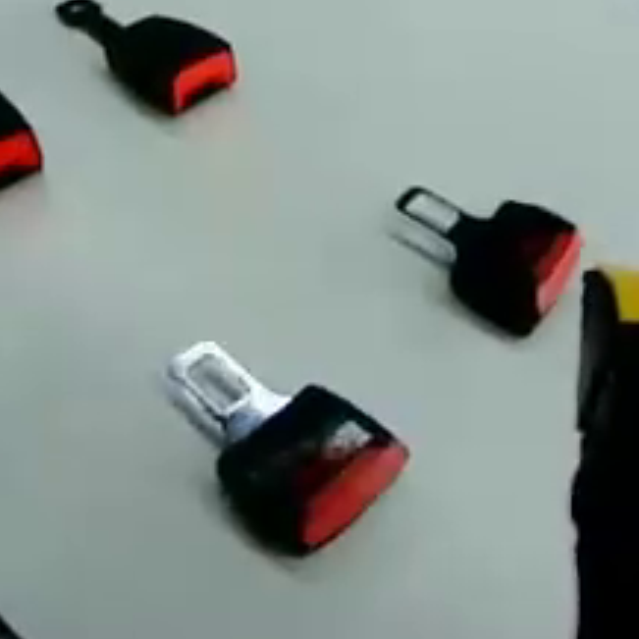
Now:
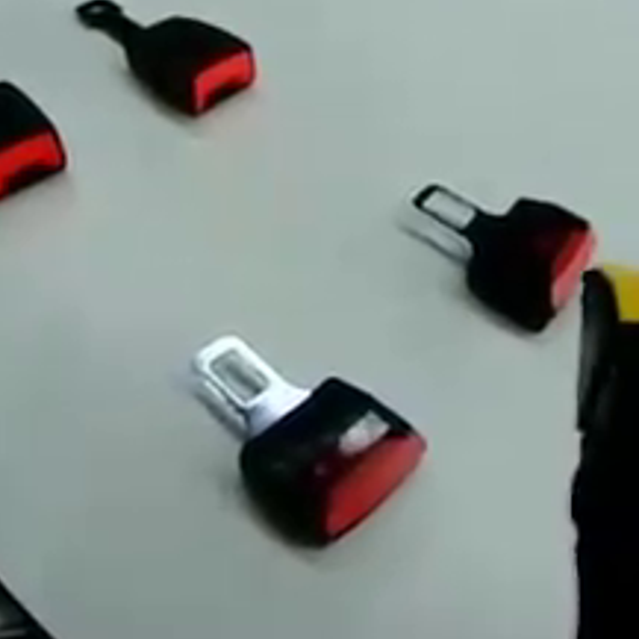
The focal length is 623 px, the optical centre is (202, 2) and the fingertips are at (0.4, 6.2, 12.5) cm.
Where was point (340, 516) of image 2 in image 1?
[320, 526]
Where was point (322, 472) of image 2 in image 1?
[302, 481]
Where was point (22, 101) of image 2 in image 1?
out of view
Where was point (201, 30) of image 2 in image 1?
[181, 29]
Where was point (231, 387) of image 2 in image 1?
[209, 394]
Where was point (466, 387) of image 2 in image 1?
[450, 393]
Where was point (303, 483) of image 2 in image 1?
[283, 492]
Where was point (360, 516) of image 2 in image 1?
[341, 526]
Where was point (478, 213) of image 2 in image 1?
[462, 216]
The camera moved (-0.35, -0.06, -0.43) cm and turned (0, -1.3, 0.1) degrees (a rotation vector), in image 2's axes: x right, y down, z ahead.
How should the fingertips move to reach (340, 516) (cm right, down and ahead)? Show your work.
Same point in image 1: (320, 526)
Lens distortion: too large to triangulate
Depth ≈ 13.8 cm
Right of the camera ≈ 4.2 cm
Down from the camera ≈ 15.7 cm
Offset = (right, down, depth) - fingertips = (4.2, 15.7, 13.8) - (0.4, 6.2, 12.5) = (3.8, 9.5, 1.3) cm
Between the fingers? no
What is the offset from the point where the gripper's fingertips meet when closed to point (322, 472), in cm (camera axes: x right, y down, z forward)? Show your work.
Same point in image 1: (302, 481)
Lens distortion: too large to triangulate
Depth ≈ 14.7 cm
Right of the camera ≈ 3.6 cm
Down from the camera ≈ 14.3 cm
Offset = (right, down, depth) - fingertips = (3.6, 14.3, 14.7) - (0.4, 6.2, 12.5) = (3.2, 8.1, 2.2) cm
Between the fingers? no
